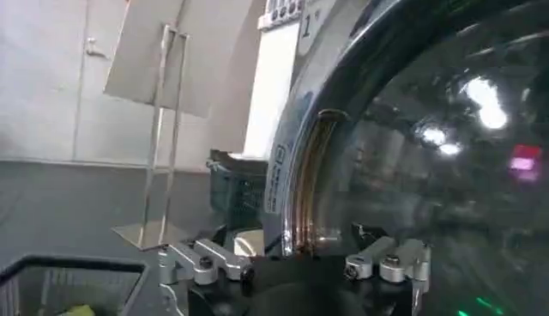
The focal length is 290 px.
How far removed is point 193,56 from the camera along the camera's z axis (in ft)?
2.968

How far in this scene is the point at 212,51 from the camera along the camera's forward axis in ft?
3.043

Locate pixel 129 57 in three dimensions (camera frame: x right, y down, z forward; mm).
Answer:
(-435, -308, 823)

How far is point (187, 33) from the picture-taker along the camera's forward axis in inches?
34.28

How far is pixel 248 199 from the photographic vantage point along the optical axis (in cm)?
122.0

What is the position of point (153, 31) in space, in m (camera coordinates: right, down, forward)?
(-0.363, -0.387, 0.827)

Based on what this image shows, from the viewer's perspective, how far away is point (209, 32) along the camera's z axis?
0.898 metres

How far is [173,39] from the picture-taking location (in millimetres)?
859

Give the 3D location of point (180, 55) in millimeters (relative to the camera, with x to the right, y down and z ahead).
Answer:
(-305, -338, 885)

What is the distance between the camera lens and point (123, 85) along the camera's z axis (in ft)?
2.761

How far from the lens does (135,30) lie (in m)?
0.805

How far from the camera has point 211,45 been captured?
91.7 cm
